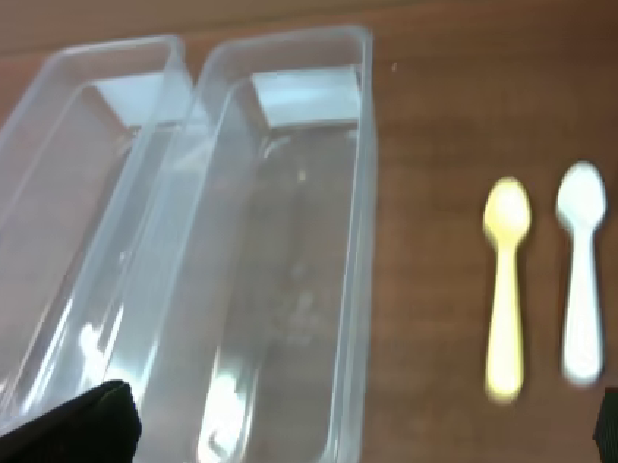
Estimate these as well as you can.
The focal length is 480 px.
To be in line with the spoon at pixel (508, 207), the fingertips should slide 10.5 cm to the right.
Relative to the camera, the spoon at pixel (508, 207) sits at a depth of 35.7 cm.
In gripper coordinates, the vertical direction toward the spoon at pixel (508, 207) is down.
